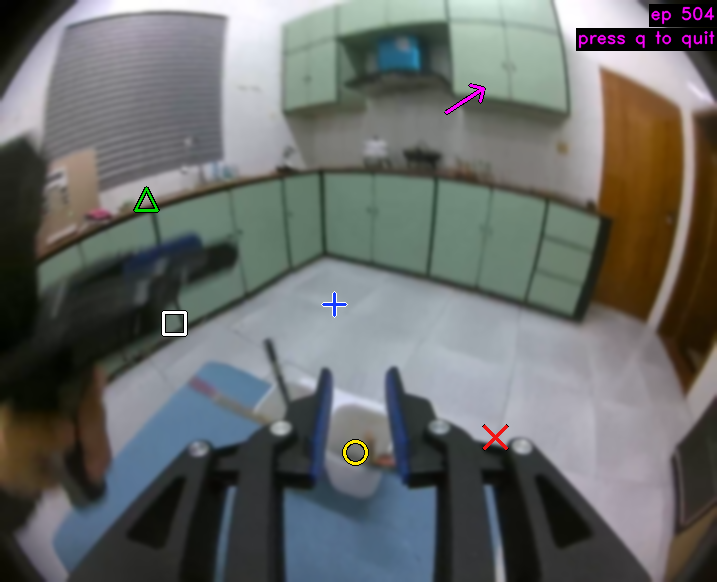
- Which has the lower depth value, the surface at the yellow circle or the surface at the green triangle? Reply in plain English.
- The surface at the yellow circle and the surface at the green triangle differ in depth, and the closer of them is the surface at the yellow circle.
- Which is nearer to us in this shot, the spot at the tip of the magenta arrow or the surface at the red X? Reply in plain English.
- Between the spot at the tip of the magenta arrow and the surface at the red X, the one more in the foreground is the surface at the red X.
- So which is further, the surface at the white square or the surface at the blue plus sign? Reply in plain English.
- Checking the surface at the white square against the surface at the blue plus sign, the farther from the camera turns out to be the surface at the blue plus sign.
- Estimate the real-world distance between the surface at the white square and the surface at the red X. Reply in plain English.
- A straight line from the surface at the white square to the surface at the red X would be 170 cm long.
